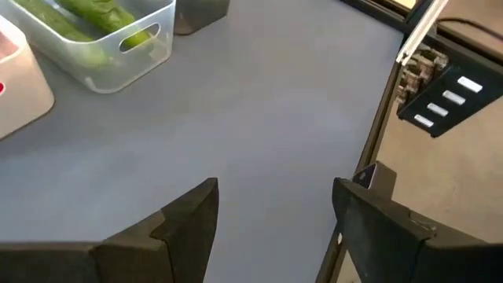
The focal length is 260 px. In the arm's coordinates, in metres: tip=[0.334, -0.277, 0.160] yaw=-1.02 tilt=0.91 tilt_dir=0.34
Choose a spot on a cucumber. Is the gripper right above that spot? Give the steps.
Cucumber: pixel (102, 12)
Going straight down, the gripper lands at: (221, 247)
Offset right in the image ~ -0.178 m
Offset up in the image ~ 0.280 m
Image right, in the arm's axes = (cos(yaw), sin(yaw)) = (cos(-1.02), sin(-1.02)) = (0.523, -0.852)
Image up, in the arm's axes = (-sin(yaw), cos(yaw)) = (0.852, 0.523)
Move = offset right * image right + offset up * image up = -0.178 * (0.523, -0.852) + 0.280 * (0.852, 0.523) = (0.145, 0.298) m
Goal = tip + move = (0.334, -0.277) + (0.145, 0.298) = (0.479, 0.021) m
Distance to move = sqrt(0.145**2 + 0.298**2) = 0.331 m
Lined up (within 0.02 m)? 0.331 >= 0.02, so no
